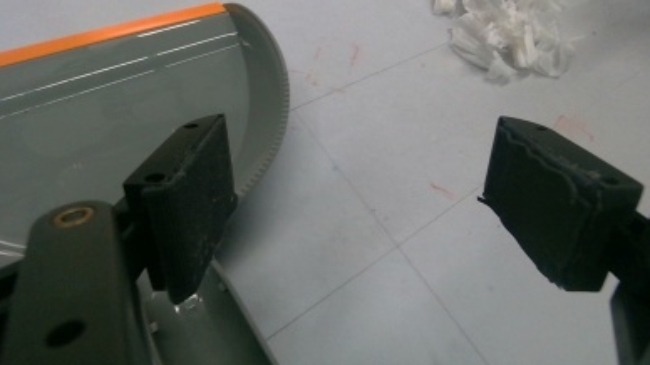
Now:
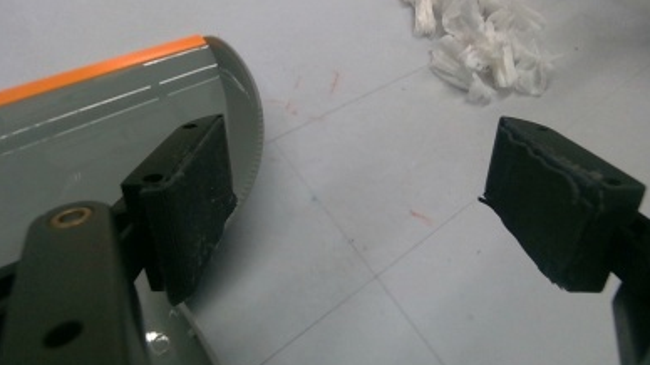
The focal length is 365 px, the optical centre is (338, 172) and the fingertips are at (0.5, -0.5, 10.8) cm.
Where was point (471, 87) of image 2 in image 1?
[491, 66]
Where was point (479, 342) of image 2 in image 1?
[499, 312]
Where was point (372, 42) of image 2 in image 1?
[392, 18]
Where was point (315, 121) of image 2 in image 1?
[336, 92]
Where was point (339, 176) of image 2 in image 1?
[360, 147]
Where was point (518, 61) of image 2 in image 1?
[538, 42]
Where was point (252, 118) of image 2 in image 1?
[276, 87]
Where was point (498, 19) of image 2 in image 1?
out of view
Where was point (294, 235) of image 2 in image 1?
[315, 202]
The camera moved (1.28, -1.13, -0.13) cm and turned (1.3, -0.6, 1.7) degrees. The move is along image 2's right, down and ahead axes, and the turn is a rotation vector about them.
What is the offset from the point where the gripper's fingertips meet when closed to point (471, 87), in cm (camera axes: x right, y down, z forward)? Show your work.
In image 1: (491, 66)
Lens distortion: small
With the camera's turn undone = (491, 66) rotated by (-1.3, 0.6, -1.7) degrees = (491, 70)
Disparity in x = 491 - 471 = 20 px
Pixels from centre = 491 - 338 = 153 px
Depth = (focal length × move right - pixels from centre × move ahead) / disparity = (365 × 1.28 - 153 × (-0.13)) / 20 = (467.2 - (-19.89)) / 20 = 487.09 / 20 = 24.4 cm
Right of the camera = (x - centre x) × depth / focal length = (471 - 338) × 24.4 / 365 = 8.9 cm
Down from the camera = (y - centre y) × depth / focal length = (87 - 172) × 24.4 / 365 = -5.7 cm
From the fingertips = (right, down, depth) - fingertips = (8.9, -5.7, 24.4) - (0.5, -0.5, 10.8) = (8.4, -5.2, 13.6) cm
Between the fingers? no
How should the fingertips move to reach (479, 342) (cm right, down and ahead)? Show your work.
In image 1: (499, 312)
Lens distortion: small
With the camera's turn undone = (499, 312) rotated by (-1.3, 0.6, -1.7) degrees = (509, 317)
Disparity in x = 509 - 479 = 30 px
Pixels from centre = 509 - 338 = 171 px
Depth = (focal length × move right - pixels from centre × move ahead) / disparity = (365 × 1.28 - 171 × (-0.13)) / 30 = (467.2 - (-22.23)) / 30 = 489.43 / 30 = 16.3 cm
Right of the camera = (x - centre x) × depth / focal length = (479 - 338) × 16.3 / 365 = 6.3 cm
Down from the camera = (y - centre y) × depth / focal length = (342 - 172) × 16.3 / 365 = 7.6 cm
From the fingertips = (right, down, depth) - fingertips = (6.3, 7.6, 16.3) - (0.5, -0.5, 10.8) = (5.8, 8.1, 5.5) cm
Between the fingers? no
